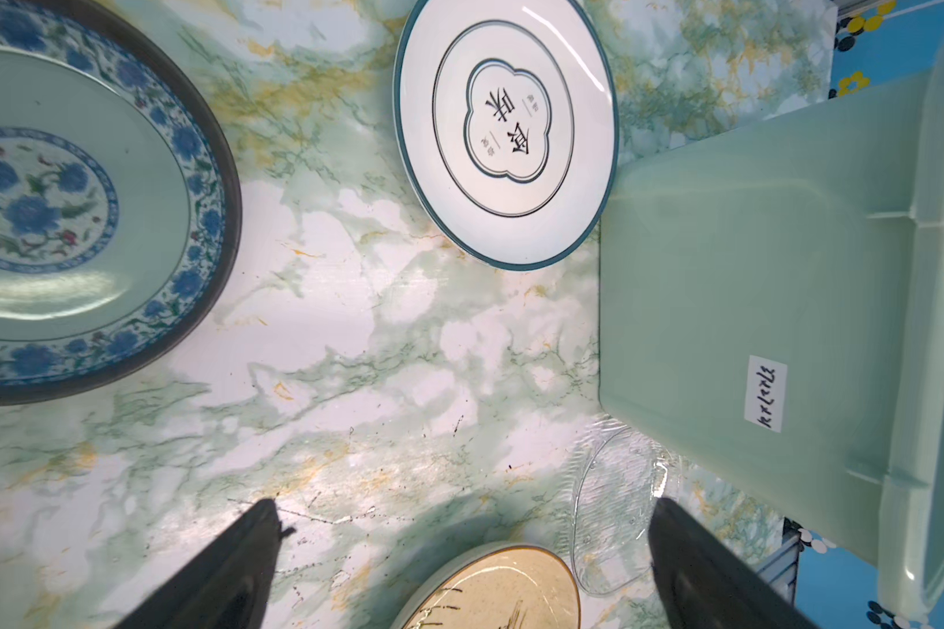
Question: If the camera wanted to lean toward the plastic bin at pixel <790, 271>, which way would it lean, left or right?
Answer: right

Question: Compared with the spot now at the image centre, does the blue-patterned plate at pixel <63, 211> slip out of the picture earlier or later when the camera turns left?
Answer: later

